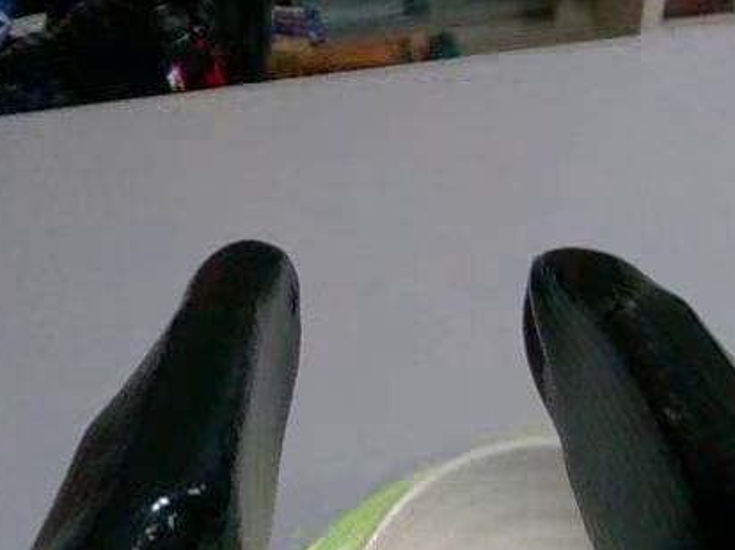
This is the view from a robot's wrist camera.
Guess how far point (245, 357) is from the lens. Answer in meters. 0.071 m
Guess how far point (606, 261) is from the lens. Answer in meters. 0.090 m
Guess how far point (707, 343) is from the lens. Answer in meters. 0.072 m
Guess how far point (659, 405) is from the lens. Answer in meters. 0.066 m
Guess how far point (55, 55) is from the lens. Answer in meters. 0.889 m
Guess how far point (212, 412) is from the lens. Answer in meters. 0.064 m
